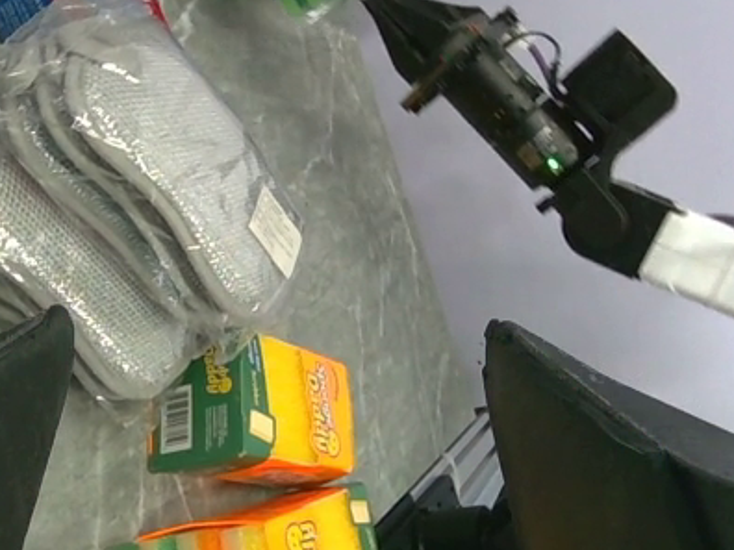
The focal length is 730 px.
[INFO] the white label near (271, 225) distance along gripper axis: 16 cm
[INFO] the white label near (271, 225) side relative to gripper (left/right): left
